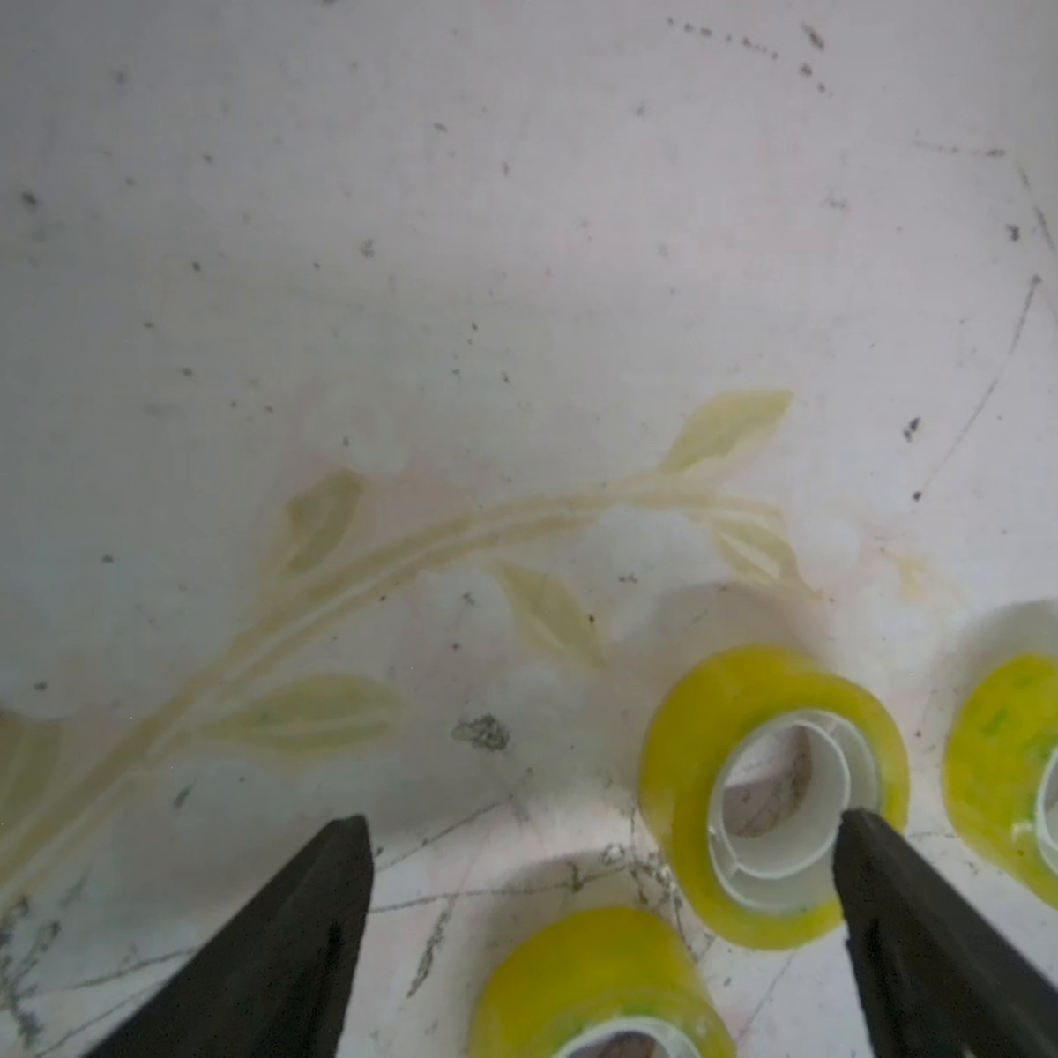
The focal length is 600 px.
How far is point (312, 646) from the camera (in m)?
0.099
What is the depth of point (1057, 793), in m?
0.143
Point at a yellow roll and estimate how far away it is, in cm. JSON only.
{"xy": [757, 887], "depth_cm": 11.2}
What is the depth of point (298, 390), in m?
0.095
